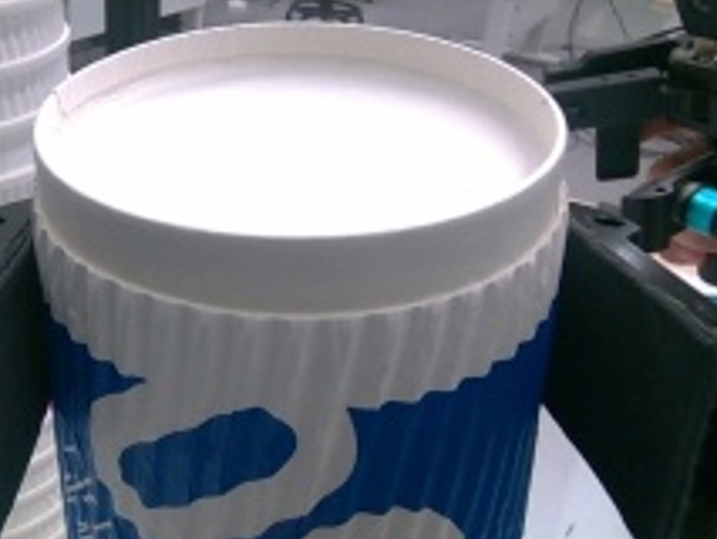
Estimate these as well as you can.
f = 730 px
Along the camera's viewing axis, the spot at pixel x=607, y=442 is 3.6 inches out.
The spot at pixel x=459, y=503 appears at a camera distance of 3.2 inches.
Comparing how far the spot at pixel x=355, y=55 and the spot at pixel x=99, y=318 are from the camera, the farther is the spot at pixel x=355, y=55.
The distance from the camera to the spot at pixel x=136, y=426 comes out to 2.9 inches.
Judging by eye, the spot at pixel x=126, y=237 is 2.6 inches from the camera.
